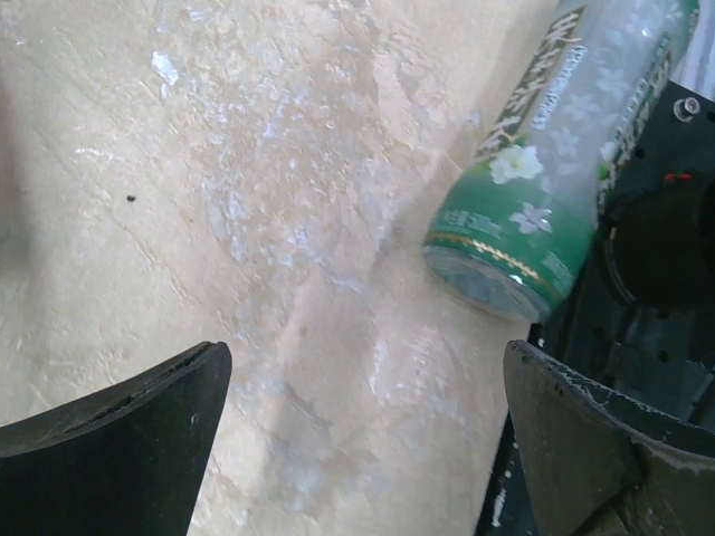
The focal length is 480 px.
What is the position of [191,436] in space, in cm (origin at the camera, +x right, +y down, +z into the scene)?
(-4.1, 4.2, 12.1)

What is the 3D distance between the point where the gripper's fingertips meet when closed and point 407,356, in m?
0.084

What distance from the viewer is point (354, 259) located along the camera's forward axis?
22.8 centimetres

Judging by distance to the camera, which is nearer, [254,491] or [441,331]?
[254,491]

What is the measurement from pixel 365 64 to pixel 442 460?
7.75 inches

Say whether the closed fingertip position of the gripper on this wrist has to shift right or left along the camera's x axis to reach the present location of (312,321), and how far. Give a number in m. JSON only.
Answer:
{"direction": "left", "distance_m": 0.023}

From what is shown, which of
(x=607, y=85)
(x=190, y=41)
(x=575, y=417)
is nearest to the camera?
(x=575, y=417)

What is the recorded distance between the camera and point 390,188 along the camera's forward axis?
23.5 centimetres

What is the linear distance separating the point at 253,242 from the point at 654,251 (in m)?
0.178

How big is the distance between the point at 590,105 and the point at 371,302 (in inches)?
4.97

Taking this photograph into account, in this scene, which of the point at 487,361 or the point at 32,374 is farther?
the point at 487,361

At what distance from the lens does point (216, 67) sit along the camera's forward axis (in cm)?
22.6

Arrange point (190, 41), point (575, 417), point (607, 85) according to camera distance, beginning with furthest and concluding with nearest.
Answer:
point (190, 41), point (607, 85), point (575, 417)

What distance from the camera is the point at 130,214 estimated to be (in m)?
0.212

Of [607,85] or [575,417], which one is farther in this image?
[607,85]

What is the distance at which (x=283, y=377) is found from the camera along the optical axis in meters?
0.216

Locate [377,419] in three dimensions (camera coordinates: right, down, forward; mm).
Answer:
(9, 70, 222)

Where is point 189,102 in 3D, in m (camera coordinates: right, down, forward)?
(-0.075, -0.075, 0.222)

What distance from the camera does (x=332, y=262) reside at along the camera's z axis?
0.740 feet

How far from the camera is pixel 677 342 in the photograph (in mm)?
242

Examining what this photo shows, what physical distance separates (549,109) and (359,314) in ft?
0.394

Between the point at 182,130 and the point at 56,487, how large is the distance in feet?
0.583

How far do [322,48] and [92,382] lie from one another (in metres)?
0.182

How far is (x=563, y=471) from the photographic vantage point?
96 millimetres

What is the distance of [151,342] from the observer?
0.208 meters

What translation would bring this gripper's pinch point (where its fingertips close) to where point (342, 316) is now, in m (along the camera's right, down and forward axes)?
(-0.009, -0.003, 0.076)

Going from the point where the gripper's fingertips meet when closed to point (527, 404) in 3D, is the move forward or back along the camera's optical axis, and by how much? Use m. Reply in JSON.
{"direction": "back", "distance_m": 0.028}
